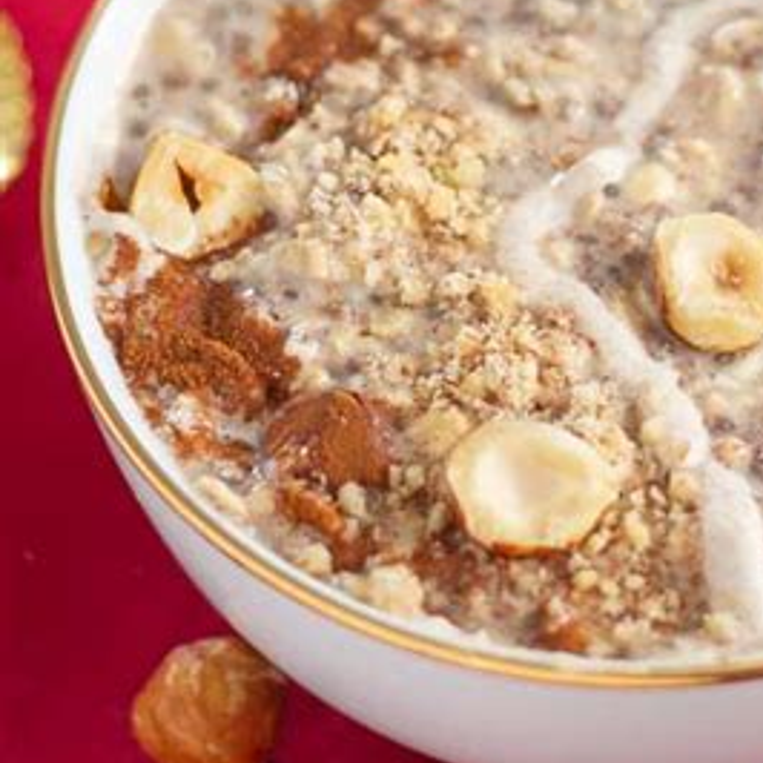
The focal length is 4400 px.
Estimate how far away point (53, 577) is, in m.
0.47
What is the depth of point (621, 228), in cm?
44.4
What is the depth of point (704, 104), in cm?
45.7
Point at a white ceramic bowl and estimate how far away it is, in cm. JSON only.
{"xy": [572, 692], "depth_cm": 40.6}
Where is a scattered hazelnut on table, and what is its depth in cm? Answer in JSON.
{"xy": [210, 712], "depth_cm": 44.4}
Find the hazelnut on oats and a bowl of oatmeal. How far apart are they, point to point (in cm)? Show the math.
Hazelnut on oats: pixel (529, 486), depth ≈ 42.0 cm
Bowl of oatmeal: pixel (649, 253), depth ≈ 44.1 cm
Gap in the image plane ≈ 2.3 cm
Depth gap = 44.1 - 42.0 = 2.1 cm
Total distance = √(gap in the image plane² + depth gap²) = √(2.3² + 2.1²) = 3.1 cm
